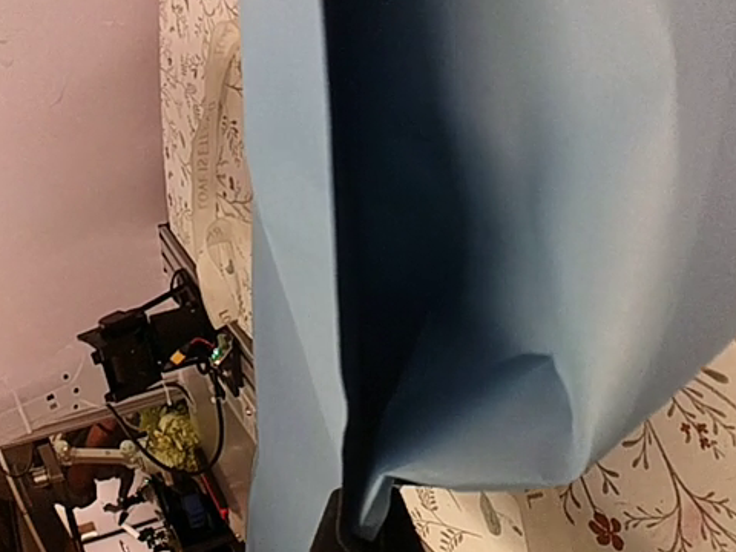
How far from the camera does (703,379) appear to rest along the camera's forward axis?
0.139 metres

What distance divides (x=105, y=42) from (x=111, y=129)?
0.120 meters

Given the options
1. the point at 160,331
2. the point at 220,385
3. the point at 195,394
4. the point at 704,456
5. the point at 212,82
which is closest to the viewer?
the point at 704,456

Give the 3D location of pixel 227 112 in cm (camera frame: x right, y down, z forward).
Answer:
(-11.5, -13.3, 40.4)

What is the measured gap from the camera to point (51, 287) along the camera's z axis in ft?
2.187

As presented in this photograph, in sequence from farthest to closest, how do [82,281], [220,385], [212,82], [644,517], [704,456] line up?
1. [82,281]
2. [220,385]
3. [212,82]
4. [644,517]
5. [704,456]

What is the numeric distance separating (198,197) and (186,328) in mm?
151

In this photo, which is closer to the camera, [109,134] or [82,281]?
[109,134]

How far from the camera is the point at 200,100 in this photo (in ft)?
1.521

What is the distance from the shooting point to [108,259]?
0.706 metres

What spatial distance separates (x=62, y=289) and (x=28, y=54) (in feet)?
1.108

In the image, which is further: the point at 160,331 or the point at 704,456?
the point at 160,331

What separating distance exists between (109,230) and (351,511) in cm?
71.9

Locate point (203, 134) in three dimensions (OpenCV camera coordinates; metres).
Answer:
(-0.157, -0.133, 0.467)

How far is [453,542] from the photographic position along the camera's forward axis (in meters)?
0.277

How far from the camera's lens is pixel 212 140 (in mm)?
449

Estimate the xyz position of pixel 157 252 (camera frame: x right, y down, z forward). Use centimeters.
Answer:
(-32.0, -3.3, 75.0)

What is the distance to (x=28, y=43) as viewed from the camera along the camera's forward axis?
512mm

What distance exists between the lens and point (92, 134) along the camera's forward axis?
2.021ft

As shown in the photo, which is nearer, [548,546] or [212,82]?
[548,546]

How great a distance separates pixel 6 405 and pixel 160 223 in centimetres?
38.8

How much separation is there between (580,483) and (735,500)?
6.7cm

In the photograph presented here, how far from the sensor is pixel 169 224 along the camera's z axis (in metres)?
0.725
